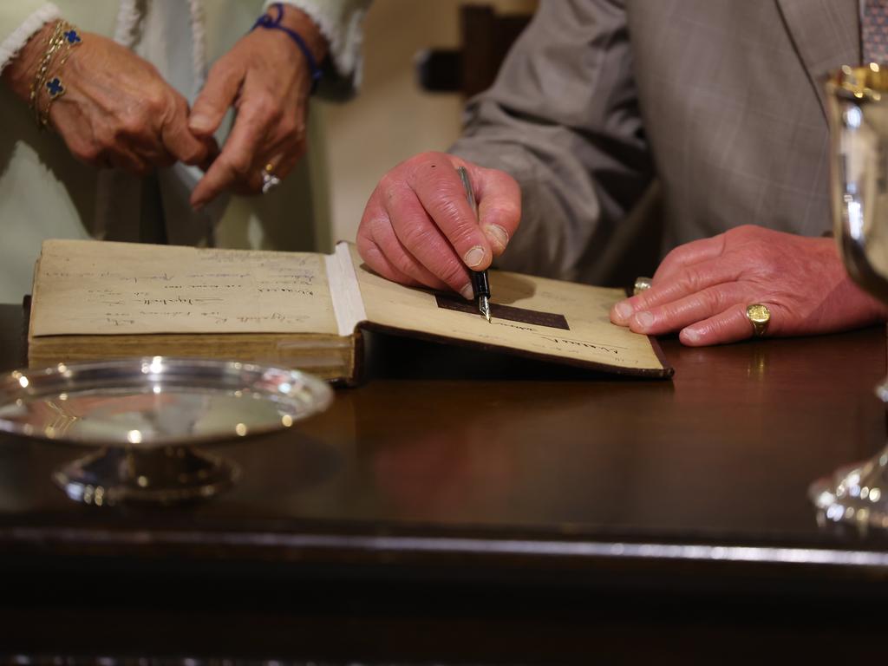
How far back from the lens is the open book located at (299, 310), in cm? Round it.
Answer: It's roughly 86 cm from the lens.
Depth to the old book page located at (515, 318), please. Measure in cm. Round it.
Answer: The camera is 90 cm from the old book page located at (515, 318).
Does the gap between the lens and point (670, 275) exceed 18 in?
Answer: Yes
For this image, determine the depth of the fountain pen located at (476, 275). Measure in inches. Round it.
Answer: It's roughly 36 in from the lens.
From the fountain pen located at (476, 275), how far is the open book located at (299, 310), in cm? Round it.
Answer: 12 cm
